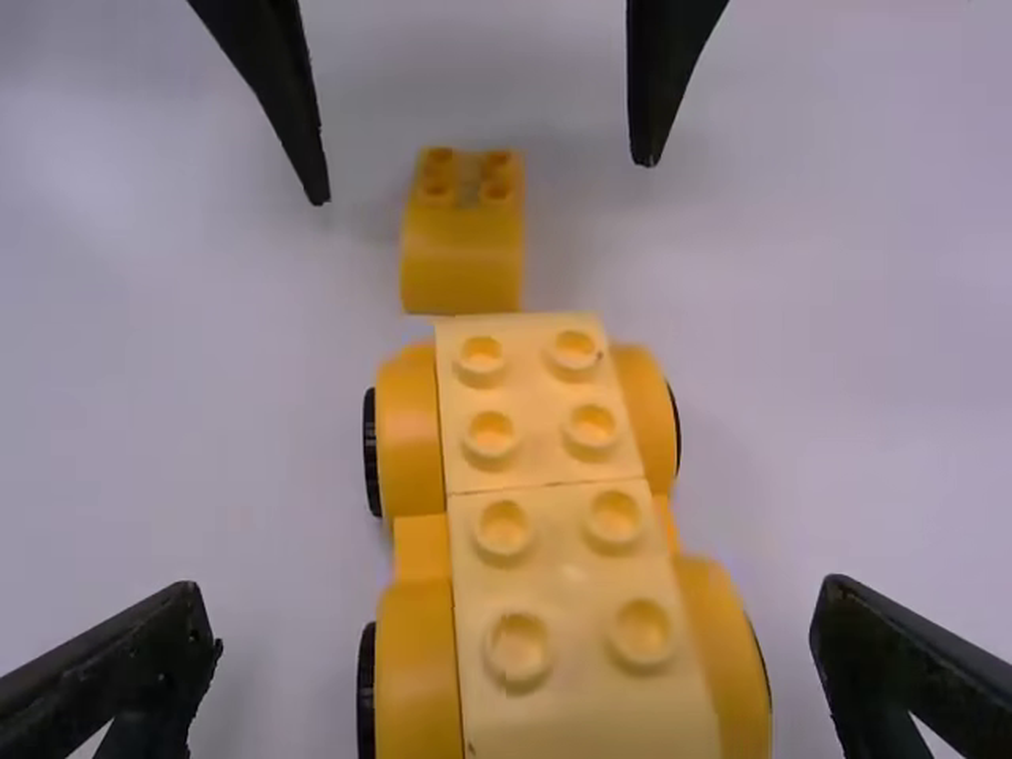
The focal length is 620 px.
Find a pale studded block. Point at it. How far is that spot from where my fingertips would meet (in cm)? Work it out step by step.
Where the fingertips would meet: pixel (512, 614), depth: about 9.5 cm
Pale studded block: pixel (532, 407), depth: about 10.5 cm
Forward = object depth - fingertip depth = 10.5 - 9.5 = 1.0 cm
Right of the fingertips: about 0.3 cm
Down from the fingertips: about -3.1 cm
Distance = sqrt(forward^2 + right^2 + down^2) = sqrt(1.0^2 + 0.3^2 + (-3.1)^2) = 3.3 cm
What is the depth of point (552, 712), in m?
0.08
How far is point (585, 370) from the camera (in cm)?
10.7
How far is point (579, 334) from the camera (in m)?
0.11
